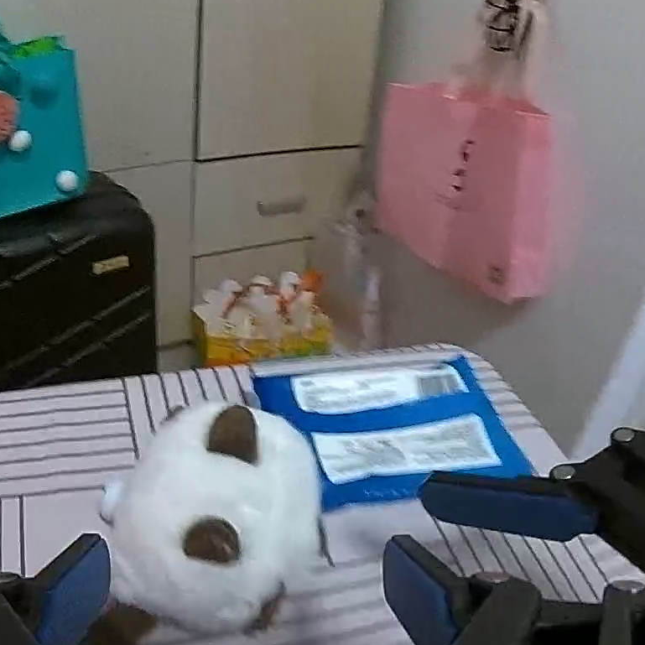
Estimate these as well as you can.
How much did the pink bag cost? Can't tell from the photo
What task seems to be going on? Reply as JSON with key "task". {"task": "gripping or moving a plush toy on a table"}
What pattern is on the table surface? Dark stripes on a pale background
Would the white plush toy at pixel (220, 521) make it through a 17 centimetres-wide passage? True or false? True
From where this photo was taken, how far away is the blue packet at pixel (396, 420)? I need it in cm. Just the number. 29.5
